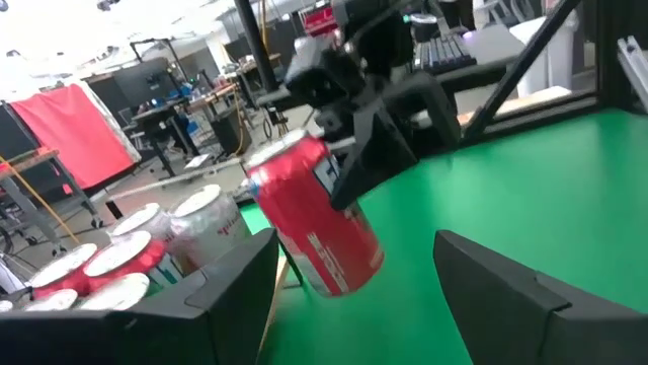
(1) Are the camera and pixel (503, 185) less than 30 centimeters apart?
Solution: no
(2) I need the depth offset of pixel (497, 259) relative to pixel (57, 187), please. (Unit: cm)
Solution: about -366 centimeters
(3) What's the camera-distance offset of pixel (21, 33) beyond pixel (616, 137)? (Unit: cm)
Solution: about 358 centimeters
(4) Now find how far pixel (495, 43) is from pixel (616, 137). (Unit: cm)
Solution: about 58 centimeters
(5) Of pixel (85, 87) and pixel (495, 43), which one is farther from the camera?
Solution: pixel (85, 87)
